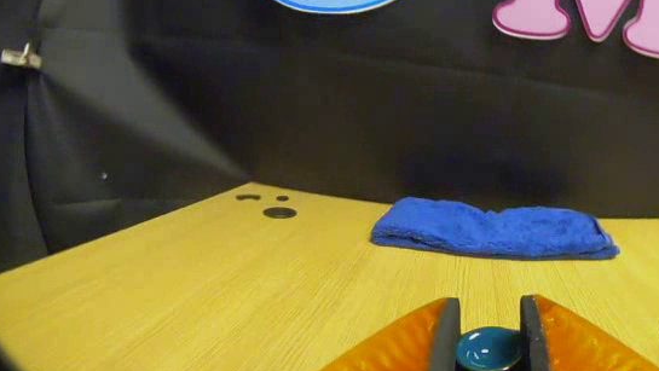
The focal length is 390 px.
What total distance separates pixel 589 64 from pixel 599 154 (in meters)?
0.185

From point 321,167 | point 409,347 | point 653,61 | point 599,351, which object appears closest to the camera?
point 599,351

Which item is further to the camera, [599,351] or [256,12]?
[256,12]

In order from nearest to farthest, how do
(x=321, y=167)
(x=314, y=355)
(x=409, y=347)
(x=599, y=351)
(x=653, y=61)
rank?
(x=599, y=351) → (x=409, y=347) → (x=314, y=355) → (x=653, y=61) → (x=321, y=167)

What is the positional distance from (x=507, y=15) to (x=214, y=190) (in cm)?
68.4

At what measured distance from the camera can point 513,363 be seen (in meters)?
0.106

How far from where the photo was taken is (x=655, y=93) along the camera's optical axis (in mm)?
476

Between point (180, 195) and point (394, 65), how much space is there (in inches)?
20.76

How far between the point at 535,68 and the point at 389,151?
0.990 ft

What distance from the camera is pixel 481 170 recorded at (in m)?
0.646

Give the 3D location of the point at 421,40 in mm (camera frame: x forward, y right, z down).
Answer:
(588, 139, -268)

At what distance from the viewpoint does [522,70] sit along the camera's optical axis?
554mm

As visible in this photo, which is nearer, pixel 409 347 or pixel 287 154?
pixel 409 347

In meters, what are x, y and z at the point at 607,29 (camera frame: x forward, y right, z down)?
(0.471, 0.437, -0.290)

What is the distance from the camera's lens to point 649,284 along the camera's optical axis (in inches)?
13.69

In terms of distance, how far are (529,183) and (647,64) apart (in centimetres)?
32.6

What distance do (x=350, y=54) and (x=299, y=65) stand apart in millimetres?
96

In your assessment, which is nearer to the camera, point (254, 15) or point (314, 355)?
point (314, 355)

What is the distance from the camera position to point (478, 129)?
619mm

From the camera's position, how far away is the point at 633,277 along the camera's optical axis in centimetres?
37.6

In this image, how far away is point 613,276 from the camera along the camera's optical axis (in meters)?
0.389

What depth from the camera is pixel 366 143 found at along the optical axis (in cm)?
69.6

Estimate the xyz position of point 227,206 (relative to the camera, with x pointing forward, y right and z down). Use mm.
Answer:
(692, -188, 46)
